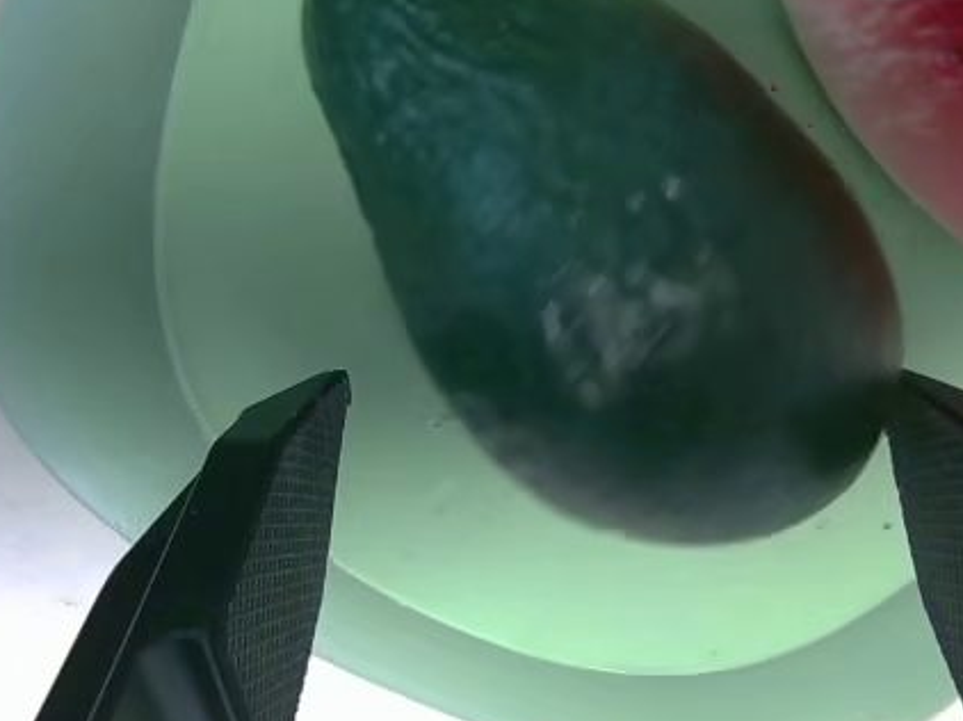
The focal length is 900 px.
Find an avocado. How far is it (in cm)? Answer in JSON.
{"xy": [640, 284], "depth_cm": 10.7}
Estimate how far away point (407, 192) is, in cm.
11.4
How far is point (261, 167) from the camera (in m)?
0.135
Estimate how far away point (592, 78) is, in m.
0.106
